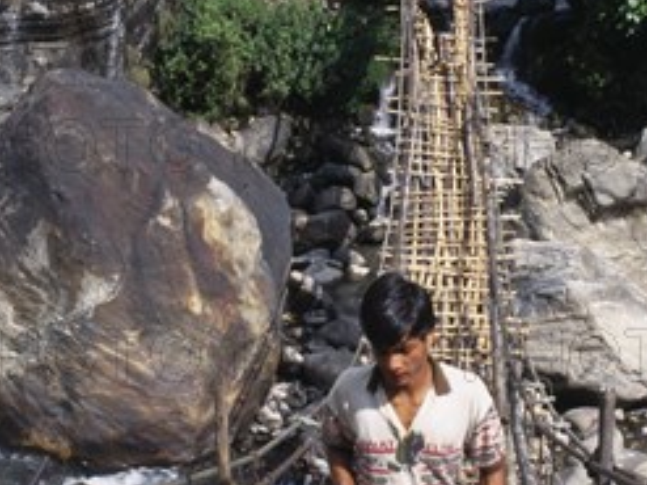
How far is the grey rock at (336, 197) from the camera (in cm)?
1167.6
